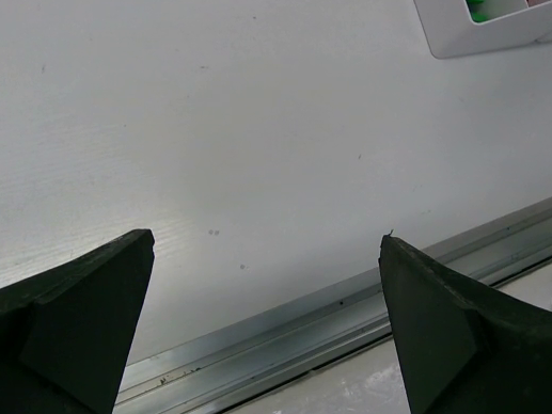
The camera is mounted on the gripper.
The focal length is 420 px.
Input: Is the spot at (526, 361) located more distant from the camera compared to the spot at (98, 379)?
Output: no
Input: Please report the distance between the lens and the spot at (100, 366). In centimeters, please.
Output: Somewhere near 11.1 cm.
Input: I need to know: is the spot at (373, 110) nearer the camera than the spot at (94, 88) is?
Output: no
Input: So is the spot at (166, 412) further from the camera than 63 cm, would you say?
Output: no
